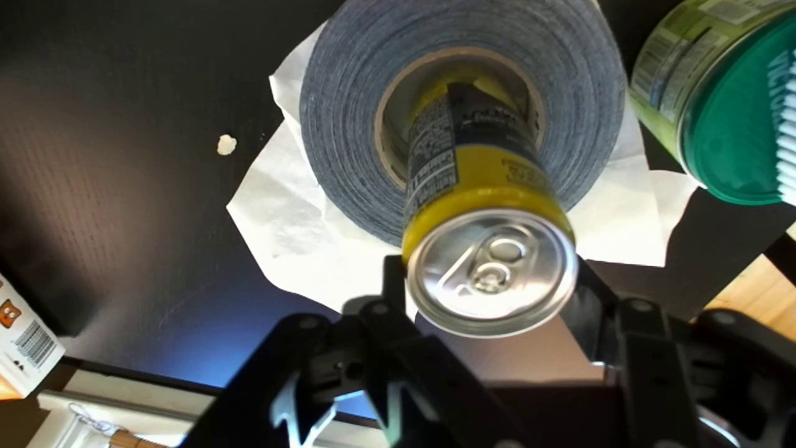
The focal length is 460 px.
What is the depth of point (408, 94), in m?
0.21
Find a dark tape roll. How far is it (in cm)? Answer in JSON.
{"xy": [348, 124], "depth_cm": 22.4}
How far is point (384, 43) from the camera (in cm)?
19.7
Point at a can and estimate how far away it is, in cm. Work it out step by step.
Pixel: (497, 173)
Edge pixels: (405, 215), (557, 201)
Apparent size = √((557 − 405)² + (215 − 201)²) = 153 px
True size ≈ 4.8 cm
Depth = focal length × true size ÷ apparent size = 460 × 4.8 ÷ 153 = 14.4 cm
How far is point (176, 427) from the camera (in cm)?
89.3
